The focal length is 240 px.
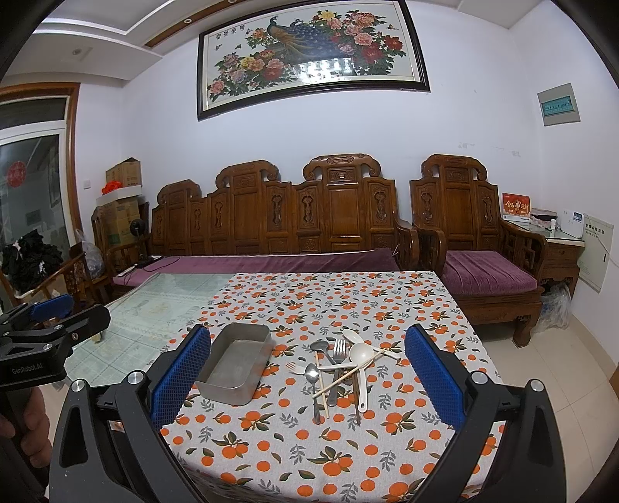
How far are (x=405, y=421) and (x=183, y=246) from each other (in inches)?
79.38

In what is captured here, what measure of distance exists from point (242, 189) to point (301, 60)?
3.665 ft

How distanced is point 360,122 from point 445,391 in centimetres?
170.0

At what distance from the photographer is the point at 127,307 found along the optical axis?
78.2 centimetres

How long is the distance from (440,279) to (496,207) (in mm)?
910

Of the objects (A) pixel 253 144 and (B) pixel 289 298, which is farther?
(A) pixel 253 144

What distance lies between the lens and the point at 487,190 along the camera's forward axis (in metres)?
1.28

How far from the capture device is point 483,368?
1.223ft

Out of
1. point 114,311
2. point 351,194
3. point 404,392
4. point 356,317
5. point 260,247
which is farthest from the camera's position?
point 260,247

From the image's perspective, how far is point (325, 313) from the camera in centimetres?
68.5

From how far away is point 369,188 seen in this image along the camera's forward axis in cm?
149.8

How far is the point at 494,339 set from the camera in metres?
1.02

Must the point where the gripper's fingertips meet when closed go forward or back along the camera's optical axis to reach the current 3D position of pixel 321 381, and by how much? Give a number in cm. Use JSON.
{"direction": "forward", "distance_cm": 30.6}

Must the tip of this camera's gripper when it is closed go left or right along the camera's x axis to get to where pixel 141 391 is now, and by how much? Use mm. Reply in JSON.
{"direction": "left", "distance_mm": 61}

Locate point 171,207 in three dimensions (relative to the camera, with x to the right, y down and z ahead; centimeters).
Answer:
(-122.4, -48.1, 185.6)

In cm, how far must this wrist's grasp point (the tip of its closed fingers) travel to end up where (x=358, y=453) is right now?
30.8

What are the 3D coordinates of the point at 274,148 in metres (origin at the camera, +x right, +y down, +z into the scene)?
(-0.248, -0.821, 1.589)

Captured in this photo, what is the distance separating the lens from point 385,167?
147.5 cm

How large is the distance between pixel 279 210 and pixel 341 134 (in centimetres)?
69.6

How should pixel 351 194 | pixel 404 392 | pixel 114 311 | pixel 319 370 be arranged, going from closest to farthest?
pixel 404 392, pixel 319 370, pixel 114 311, pixel 351 194

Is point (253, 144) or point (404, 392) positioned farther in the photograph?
point (253, 144)

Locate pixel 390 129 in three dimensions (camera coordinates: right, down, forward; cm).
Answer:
(56.0, -89.7, 138.2)

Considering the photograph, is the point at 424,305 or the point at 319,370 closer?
the point at 319,370

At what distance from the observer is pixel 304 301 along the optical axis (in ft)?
2.52

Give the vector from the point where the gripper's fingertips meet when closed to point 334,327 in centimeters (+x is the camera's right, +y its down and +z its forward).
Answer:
(6.8, 14.1, 48.6)

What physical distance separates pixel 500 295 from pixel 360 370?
0.91 meters

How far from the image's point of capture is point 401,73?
3.927ft
